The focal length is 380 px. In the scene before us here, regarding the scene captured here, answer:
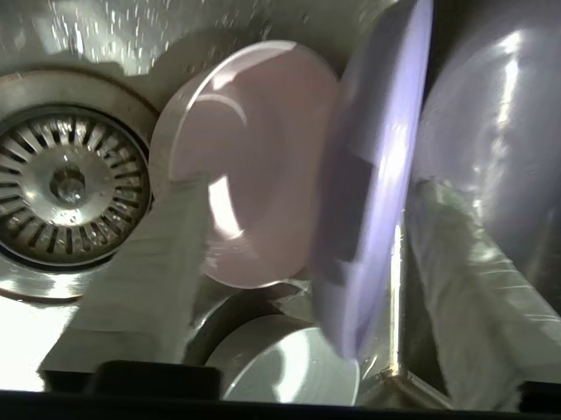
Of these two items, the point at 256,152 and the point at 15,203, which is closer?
the point at 15,203

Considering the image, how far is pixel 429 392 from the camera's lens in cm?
36.4

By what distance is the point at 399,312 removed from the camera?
365 mm

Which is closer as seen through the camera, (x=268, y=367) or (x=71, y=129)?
(x=71, y=129)

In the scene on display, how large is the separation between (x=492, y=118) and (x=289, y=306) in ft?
0.659

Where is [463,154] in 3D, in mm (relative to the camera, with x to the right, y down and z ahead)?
(133, -40, 278)

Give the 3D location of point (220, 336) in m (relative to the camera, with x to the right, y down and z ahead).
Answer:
(-0.042, 0.089, 0.267)

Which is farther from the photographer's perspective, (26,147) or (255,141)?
(255,141)

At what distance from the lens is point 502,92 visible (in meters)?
0.256

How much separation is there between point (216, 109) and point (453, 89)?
0.162 m

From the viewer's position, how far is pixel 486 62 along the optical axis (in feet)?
0.814

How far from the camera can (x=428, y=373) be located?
14.51 inches

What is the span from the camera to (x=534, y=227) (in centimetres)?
26.3

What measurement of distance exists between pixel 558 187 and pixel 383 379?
9.46 inches

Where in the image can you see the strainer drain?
[63,187]

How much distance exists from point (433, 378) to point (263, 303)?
0.203 metres

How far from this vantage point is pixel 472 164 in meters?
0.279

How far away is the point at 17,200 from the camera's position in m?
0.182
